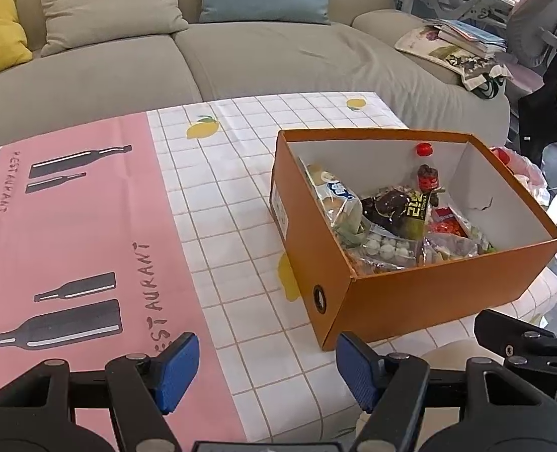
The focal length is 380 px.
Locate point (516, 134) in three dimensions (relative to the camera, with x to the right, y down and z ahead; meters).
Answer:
(0.961, -0.385, 1.268)

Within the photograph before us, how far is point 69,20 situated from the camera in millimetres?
841

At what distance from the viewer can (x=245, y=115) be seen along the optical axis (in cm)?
65.5

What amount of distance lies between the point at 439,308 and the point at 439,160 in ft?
0.787

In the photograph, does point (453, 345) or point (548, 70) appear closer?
point (453, 345)

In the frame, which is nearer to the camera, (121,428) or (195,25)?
(121,428)

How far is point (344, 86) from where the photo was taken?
32.81 inches

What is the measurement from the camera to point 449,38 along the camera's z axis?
1057mm

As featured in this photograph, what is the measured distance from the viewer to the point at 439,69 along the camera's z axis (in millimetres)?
1029

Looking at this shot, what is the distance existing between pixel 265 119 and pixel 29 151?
16.70 inches

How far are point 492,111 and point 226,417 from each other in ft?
3.853

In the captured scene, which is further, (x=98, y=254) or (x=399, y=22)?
(x=399, y=22)

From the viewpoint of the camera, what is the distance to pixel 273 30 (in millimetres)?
1036

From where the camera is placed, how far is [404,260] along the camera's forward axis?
385 millimetres

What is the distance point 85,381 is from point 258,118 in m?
0.615

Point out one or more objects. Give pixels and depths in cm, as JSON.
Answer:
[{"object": "tablecloth", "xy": [64, 237], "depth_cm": 40.9}]

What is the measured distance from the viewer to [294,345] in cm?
34.6

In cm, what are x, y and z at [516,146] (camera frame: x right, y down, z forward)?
(95.6, -33.4, 126.6)
